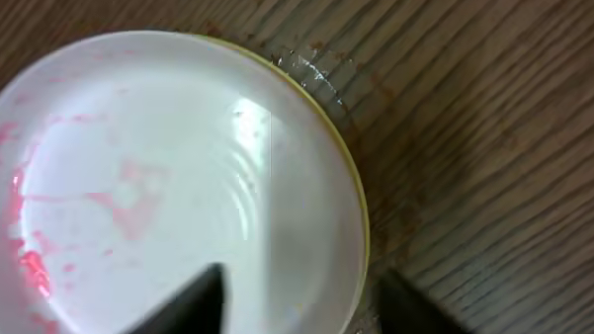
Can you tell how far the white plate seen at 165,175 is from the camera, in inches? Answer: About 6.4 in.
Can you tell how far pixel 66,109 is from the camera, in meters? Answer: About 0.152 m.
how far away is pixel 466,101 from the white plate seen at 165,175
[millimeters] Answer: About 152 mm.
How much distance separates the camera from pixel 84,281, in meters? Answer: About 0.172 m.
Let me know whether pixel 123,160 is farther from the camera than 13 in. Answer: No.
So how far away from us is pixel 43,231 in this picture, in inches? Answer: About 6.6 in.
